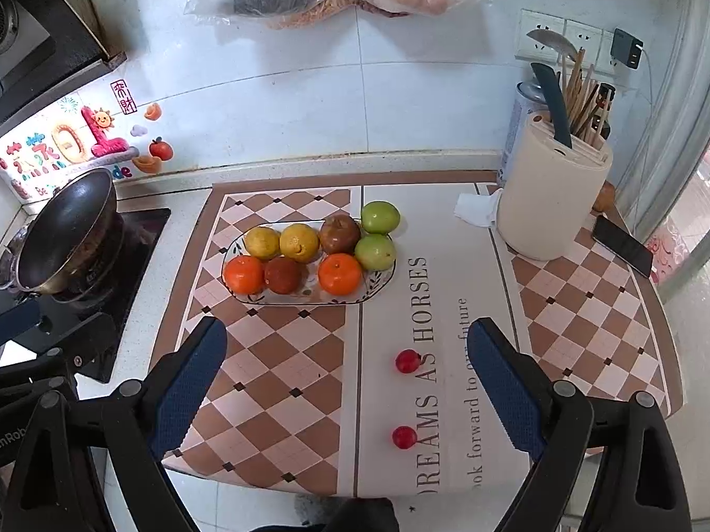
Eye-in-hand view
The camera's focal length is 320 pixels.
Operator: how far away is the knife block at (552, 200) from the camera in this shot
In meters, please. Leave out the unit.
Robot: 0.389
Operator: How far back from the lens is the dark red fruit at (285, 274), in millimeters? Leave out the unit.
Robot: 453
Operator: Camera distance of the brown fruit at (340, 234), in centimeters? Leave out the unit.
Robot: 47.7
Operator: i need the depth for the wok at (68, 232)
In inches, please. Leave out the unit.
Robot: 21.3
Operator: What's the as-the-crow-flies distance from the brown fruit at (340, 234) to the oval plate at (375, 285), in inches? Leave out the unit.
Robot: 3.5
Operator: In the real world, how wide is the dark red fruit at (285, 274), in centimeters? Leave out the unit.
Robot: 6.4
